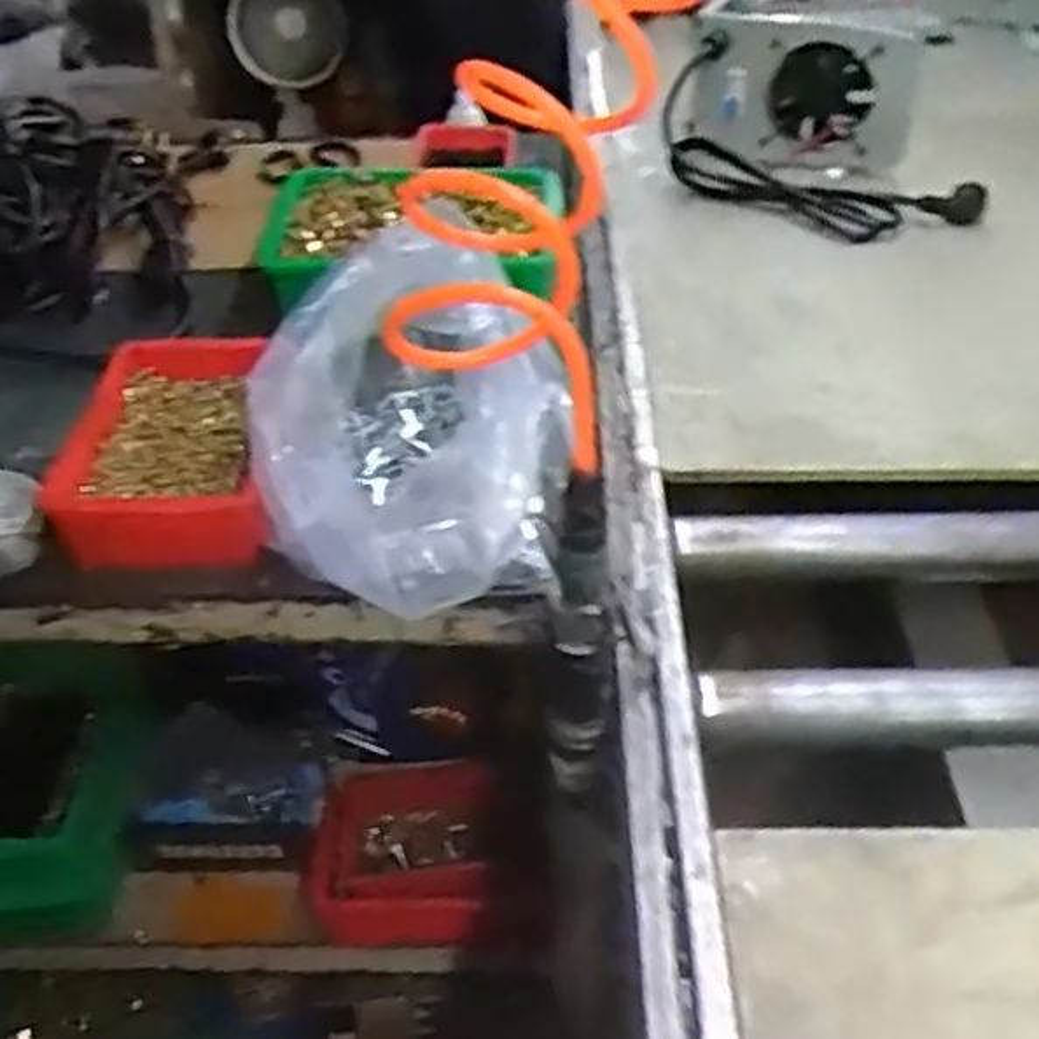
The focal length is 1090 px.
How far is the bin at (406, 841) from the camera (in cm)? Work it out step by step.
Edge pixels: (306, 878), (501, 878)
Physical span ≈ 17.1 cm
Span in the image = 501 − 306 = 195 px
Distance = focal length × physical span / span in the image = 1090 × 17.1 / 195 = 95.6 cm
